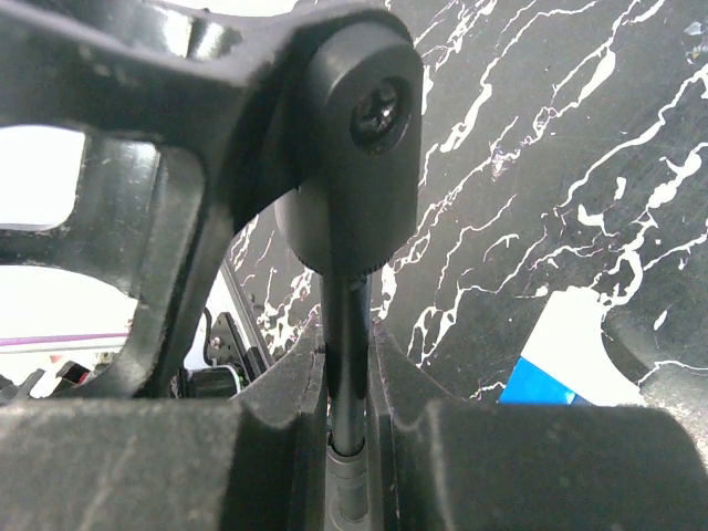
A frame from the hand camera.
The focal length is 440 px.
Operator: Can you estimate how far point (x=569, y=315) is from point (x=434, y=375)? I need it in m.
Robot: 0.10 metres
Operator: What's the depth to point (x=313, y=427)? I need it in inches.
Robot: 3 inches
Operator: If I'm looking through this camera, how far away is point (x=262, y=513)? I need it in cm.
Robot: 5 centimetres
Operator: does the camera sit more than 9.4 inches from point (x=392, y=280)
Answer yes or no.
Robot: Yes
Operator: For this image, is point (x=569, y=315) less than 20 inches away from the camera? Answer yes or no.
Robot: Yes
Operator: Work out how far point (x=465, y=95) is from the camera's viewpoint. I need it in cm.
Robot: 30 centimetres
